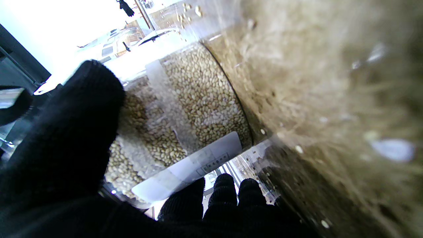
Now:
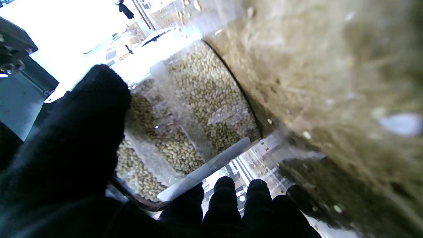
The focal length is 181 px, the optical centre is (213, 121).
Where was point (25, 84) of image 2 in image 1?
[15, 74]
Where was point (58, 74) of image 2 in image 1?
[51, 66]
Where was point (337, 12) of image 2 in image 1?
[337, 34]
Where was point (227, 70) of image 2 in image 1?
[224, 77]
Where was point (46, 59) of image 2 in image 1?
[39, 49]
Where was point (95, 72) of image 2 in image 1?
[86, 68]
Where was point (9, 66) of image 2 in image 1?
out of view
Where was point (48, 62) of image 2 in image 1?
[40, 53]
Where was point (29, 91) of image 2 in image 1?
[18, 81]
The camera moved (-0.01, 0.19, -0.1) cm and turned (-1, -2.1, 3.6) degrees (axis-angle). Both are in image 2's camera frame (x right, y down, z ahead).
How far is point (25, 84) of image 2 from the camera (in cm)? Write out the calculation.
In image 1: (15, 74)
Lens distortion: too large to triangulate
Depth by eye ≈ 306.2 cm
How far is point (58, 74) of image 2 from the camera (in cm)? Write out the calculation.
In image 1: (51, 66)
Lens distortion: small
Corrected for the turn = (51, 66) rotated by (1, 2.1, -3.6) degrees = (59, 74)
Shift in x = 59 - 58 = 1 px, too small to triangulate
Depth by eye ≈ 331.1 cm
